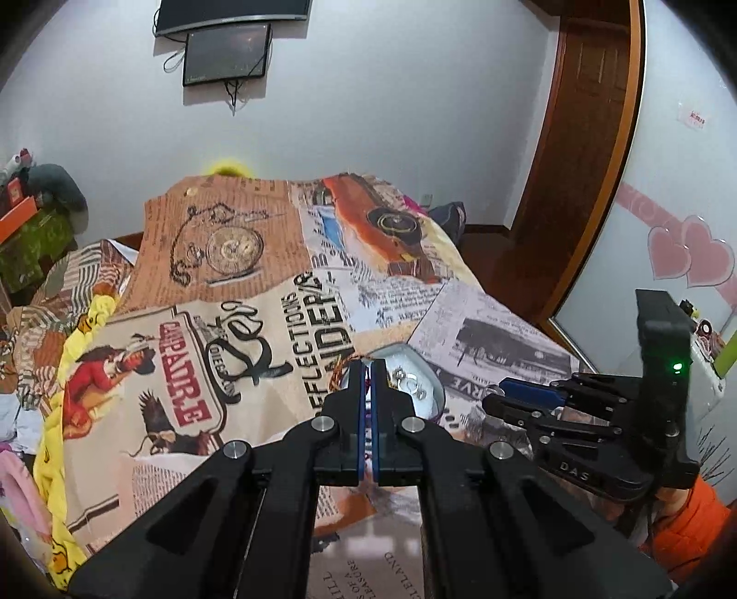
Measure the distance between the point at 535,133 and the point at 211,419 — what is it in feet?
7.827

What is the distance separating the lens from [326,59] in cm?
100.1

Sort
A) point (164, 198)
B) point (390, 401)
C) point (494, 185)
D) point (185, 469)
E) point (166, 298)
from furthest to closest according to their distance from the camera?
1. point (494, 185)
2. point (164, 198)
3. point (166, 298)
4. point (185, 469)
5. point (390, 401)

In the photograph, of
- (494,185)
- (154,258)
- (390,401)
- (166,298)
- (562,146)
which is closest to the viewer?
(390,401)

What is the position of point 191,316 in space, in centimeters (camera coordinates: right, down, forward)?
(-29.9, 3.2, 40.9)

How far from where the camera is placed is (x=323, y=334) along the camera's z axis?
334mm

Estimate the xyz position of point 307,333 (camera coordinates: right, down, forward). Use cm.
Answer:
(-7.3, 4.3, 32.9)

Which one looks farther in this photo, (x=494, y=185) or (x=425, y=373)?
(x=494, y=185)

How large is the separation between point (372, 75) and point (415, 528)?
1.633m

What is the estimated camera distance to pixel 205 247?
0.521 meters

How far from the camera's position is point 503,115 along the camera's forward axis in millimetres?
1486

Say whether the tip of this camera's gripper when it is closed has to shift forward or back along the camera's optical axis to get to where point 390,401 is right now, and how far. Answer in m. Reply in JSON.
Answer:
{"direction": "back", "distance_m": 0.038}

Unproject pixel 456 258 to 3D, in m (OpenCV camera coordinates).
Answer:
(0.239, -0.105, 0.741)

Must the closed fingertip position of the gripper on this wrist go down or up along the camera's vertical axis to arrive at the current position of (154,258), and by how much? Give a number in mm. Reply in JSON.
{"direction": "up", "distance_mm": 118}

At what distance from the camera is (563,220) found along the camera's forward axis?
62.92 inches

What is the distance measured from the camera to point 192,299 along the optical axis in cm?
44.8

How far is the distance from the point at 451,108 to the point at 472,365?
5.402ft

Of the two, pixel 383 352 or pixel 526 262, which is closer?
pixel 383 352

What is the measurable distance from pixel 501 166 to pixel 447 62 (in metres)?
0.892

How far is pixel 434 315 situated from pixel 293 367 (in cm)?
21.0

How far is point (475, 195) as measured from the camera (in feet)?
6.162

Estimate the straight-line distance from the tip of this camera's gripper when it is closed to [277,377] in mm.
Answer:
179

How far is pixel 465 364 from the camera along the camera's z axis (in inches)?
12.81

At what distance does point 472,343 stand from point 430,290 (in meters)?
0.118

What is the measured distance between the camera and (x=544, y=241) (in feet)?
5.882

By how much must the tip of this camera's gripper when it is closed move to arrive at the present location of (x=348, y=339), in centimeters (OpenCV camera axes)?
(-2.4, 1.6, 20.8)

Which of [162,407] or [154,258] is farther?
[154,258]
